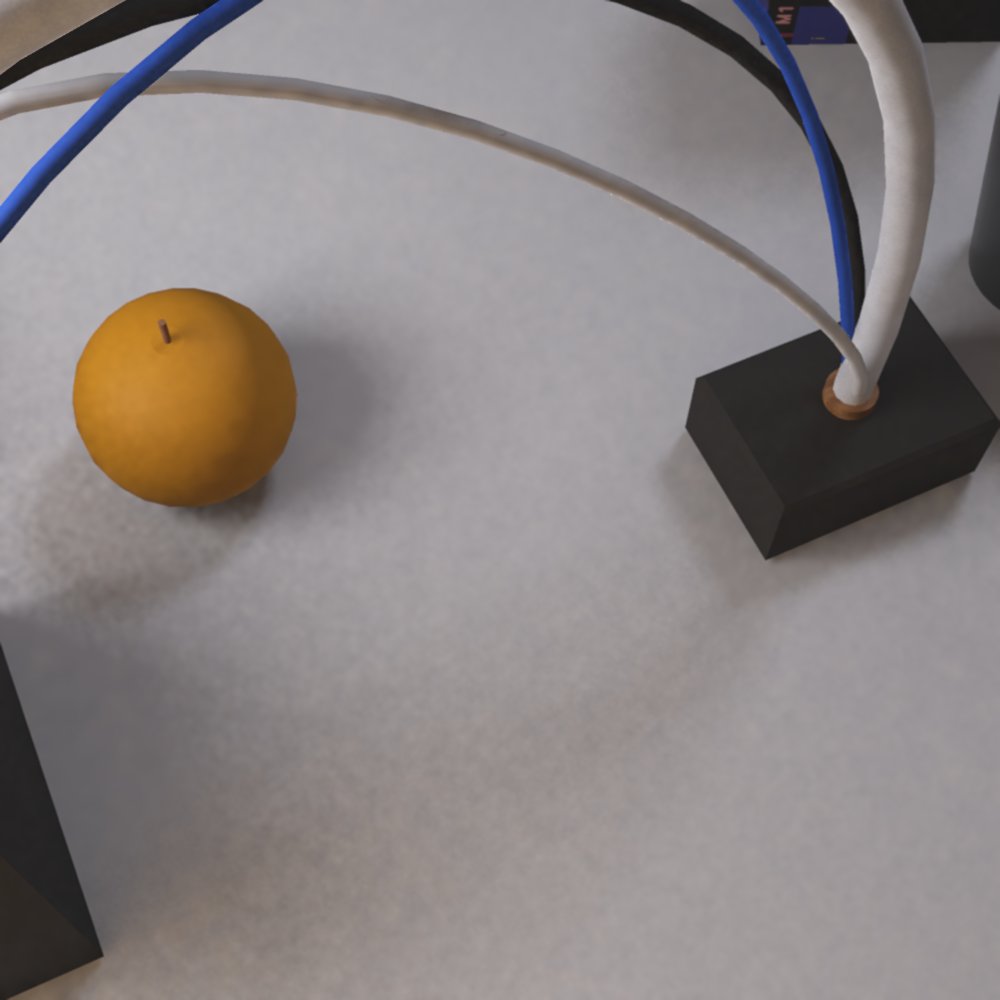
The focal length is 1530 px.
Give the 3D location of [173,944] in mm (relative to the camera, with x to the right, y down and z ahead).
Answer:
(-98, 134, 460)

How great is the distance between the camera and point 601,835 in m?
0.476

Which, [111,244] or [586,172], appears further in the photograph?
[111,244]

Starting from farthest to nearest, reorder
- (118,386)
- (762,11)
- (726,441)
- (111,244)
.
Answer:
(111,244) → (726,441) → (118,386) → (762,11)

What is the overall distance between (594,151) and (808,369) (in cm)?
14.8

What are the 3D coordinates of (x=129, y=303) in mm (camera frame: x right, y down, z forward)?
(-121, -64, 501)

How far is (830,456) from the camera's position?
500 millimetres

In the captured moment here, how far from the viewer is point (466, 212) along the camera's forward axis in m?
0.593

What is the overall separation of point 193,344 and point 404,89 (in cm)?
19.3

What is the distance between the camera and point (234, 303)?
503mm

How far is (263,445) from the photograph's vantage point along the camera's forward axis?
1.625 feet

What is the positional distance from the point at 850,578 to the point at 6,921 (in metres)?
0.288

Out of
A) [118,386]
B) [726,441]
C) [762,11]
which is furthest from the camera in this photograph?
[726,441]

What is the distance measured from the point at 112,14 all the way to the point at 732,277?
1.139ft

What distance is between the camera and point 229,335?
0.488m

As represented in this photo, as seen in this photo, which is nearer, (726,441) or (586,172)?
(586,172)

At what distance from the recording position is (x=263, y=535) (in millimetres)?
526

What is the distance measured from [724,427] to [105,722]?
22.4 cm

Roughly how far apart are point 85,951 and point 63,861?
2.7 cm

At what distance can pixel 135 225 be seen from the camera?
0.589 meters

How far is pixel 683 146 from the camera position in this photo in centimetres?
61.0

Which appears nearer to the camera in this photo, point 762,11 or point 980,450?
point 762,11

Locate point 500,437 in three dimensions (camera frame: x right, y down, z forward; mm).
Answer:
(0, -22, 545)
